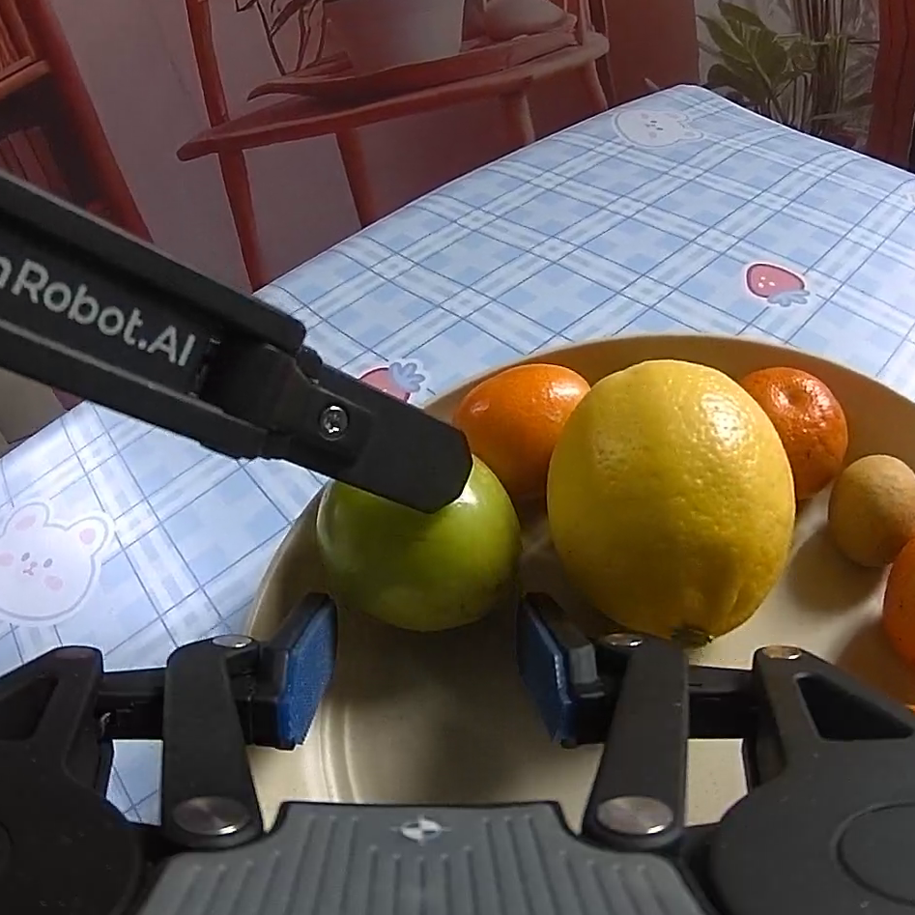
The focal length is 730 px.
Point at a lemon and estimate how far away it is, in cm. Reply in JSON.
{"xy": [670, 475], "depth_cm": 13.3}
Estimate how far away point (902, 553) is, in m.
0.14
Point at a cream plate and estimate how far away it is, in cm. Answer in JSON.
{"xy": [428, 720], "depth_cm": 15.9}
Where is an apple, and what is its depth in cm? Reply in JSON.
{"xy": [417, 571], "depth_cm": 15.0}
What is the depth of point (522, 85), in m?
0.69
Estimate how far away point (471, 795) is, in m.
0.14
